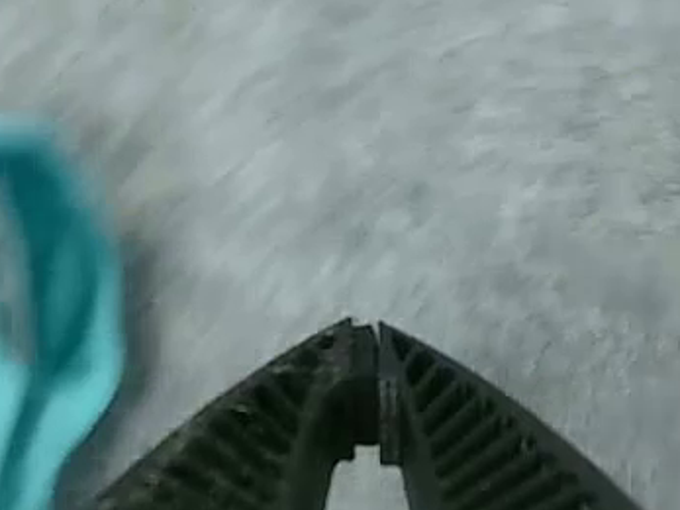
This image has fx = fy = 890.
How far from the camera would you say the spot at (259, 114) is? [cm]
19.9
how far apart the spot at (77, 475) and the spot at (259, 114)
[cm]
8.2
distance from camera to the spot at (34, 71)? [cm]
19.9
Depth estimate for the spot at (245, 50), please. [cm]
20.1
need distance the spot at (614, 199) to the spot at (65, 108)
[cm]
12.2
